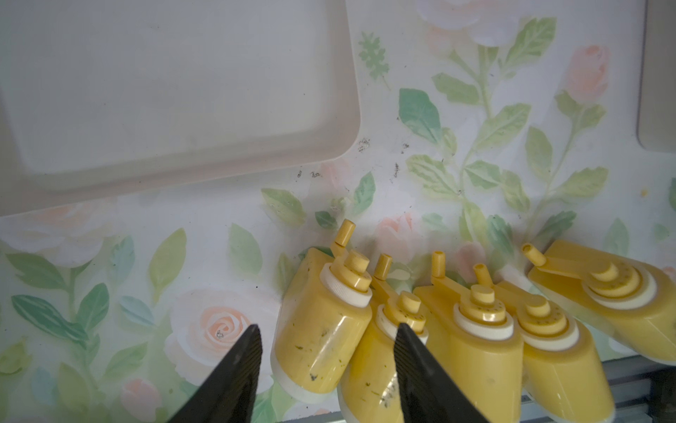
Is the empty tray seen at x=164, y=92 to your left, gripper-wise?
yes
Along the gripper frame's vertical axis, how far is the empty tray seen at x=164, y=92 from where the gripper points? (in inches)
3.1 in up
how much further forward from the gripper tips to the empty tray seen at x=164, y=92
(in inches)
5.8 in
